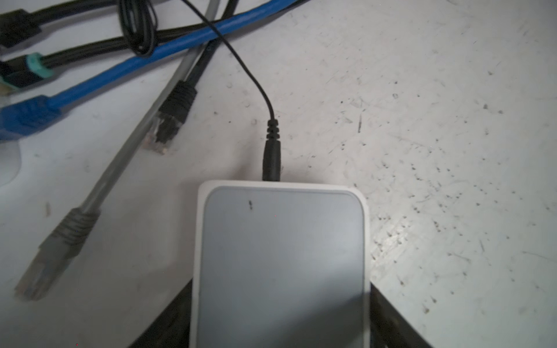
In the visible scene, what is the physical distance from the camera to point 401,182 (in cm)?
11.9

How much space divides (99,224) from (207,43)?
4.74 inches

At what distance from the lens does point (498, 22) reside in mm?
144

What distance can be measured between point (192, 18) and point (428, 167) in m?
0.182

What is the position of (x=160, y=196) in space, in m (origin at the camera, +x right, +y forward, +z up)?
(-0.067, 0.113, -0.014)

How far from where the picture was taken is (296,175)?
0.117m

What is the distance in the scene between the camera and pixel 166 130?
0.370 feet

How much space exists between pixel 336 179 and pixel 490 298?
0.102 m

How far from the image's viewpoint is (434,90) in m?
0.131

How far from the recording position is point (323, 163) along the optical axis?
4.69 inches

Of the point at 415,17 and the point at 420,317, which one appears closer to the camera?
the point at 420,317

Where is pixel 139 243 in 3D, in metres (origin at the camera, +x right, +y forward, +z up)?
(-0.076, 0.108, -0.038)

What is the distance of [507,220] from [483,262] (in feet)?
0.095

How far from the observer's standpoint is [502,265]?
111 millimetres

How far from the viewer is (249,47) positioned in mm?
133

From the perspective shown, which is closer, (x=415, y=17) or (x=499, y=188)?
(x=499, y=188)

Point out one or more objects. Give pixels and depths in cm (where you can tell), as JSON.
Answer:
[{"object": "thin power lead", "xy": [271, 151], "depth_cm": 8.5}, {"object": "white switch", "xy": [280, 241]}]
